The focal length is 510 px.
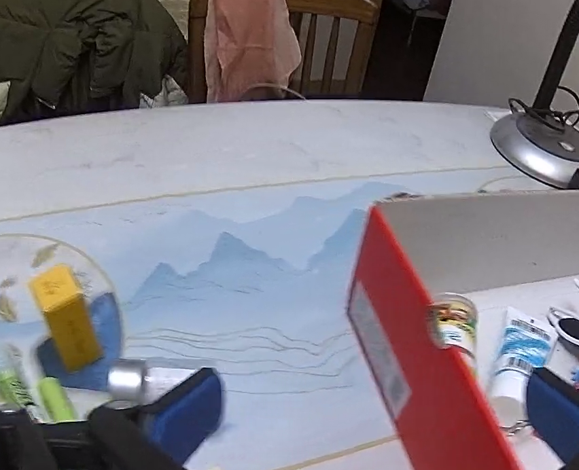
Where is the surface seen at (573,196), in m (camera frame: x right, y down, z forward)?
(0.245, -0.036, 0.393)

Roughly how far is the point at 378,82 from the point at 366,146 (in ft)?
7.198

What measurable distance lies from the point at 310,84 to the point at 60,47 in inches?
26.04

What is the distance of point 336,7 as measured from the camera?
1144 mm

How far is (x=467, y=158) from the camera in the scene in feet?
2.070

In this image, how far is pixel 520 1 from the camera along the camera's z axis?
36.40 inches

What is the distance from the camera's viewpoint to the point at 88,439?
0.281 ft

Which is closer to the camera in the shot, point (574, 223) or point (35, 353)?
point (35, 353)

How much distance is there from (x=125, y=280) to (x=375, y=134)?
1.234 ft

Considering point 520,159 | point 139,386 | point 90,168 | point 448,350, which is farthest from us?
point 520,159

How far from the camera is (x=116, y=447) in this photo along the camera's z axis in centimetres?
8.0

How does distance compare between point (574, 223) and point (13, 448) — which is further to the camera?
point (574, 223)

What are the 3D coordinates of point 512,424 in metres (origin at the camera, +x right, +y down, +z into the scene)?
(0.157, 0.138, 0.323)

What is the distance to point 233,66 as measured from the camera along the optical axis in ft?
3.784

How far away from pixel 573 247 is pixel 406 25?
3.325 metres

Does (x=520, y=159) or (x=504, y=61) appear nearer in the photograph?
(x=520, y=159)

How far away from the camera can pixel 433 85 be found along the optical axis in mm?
1275

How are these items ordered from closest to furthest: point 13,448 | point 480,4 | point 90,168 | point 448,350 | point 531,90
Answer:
point 13,448 → point 448,350 → point 90,168 → point 531,90 → point 480,4

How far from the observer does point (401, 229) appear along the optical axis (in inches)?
14.39

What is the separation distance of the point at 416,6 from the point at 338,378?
3.430 metres

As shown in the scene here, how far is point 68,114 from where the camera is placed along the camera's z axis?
4.188 ft

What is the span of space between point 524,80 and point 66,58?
1078 millimetres

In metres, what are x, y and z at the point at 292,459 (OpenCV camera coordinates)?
(-0.002, 0.147, 0.312)
